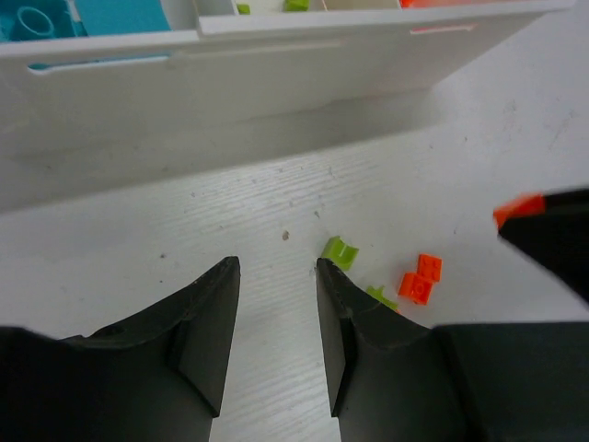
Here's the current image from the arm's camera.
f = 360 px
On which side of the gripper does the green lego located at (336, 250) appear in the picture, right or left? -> right
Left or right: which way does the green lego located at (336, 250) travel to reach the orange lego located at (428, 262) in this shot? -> right
